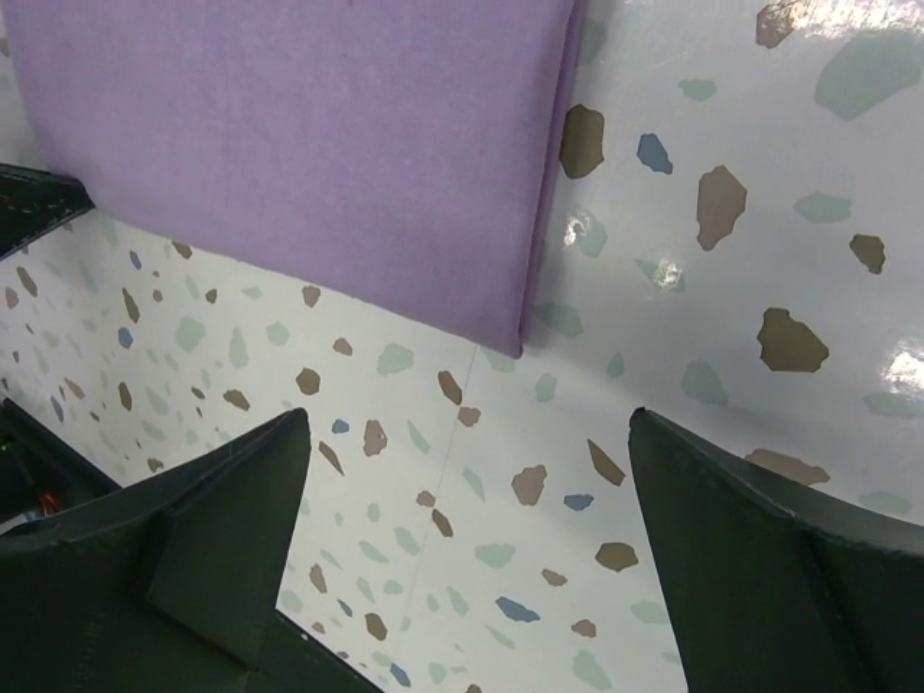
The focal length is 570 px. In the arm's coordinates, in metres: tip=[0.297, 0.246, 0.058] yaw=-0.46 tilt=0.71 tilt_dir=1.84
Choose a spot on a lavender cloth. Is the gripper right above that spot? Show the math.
Lavender cloth: at (361, 147)
Going straight down, the gripper lands at: (540, 364)
Gap right in the image ≈ -0.065 m
Gap up in the image ≈ 0.067 m
Image right, in the arm's axes = (cos(yaw), sin(yaw)) = (cos(-0.46), sin(-0.46)) = (0.896, -0.444)
Image up, in the arm's axes = (-sin(yaw), cos(yaw)) = (0.444, 0.896)
Move = gap right × image right + gap up × image up = -0.065 × (0.896, -0.444) + 0.067 × (0.444, 0.896) = (-0.028, 0.089) m
New position = tip + move = (0.297, 0.246) + (-0.028, 0.089) = (0.269, 0.335) m
Length of the move = √((-0.028)² + 0.089²) = 0.093 m
Lined up (within 0.02 m)? 0.093 ≥ 0.02, so no
